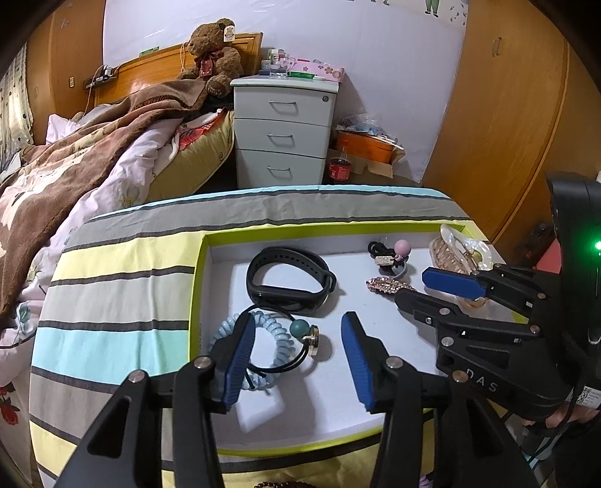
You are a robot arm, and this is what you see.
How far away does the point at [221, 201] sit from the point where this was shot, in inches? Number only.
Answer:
9.6
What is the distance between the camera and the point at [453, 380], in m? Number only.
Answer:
0.062
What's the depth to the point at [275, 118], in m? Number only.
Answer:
0.752
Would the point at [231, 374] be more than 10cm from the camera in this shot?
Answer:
No
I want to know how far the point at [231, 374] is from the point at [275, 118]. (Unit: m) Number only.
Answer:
0.887
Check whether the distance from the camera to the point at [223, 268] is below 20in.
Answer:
Yes
